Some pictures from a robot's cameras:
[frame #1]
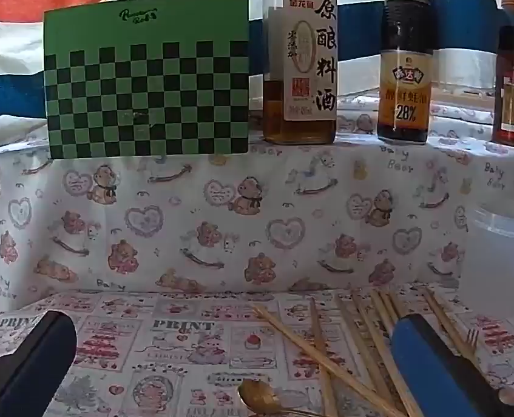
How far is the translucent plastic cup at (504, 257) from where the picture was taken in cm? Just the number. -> 28.6
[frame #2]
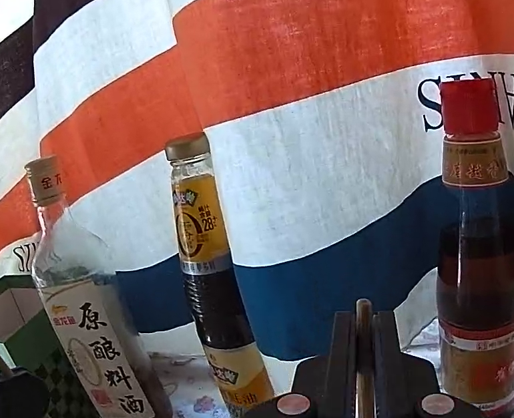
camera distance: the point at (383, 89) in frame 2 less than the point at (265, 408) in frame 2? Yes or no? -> no
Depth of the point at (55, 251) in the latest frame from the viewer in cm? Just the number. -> 29.7
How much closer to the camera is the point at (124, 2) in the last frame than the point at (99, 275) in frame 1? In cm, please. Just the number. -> 8.1
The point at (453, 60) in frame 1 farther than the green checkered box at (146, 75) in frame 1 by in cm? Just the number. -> 6.1
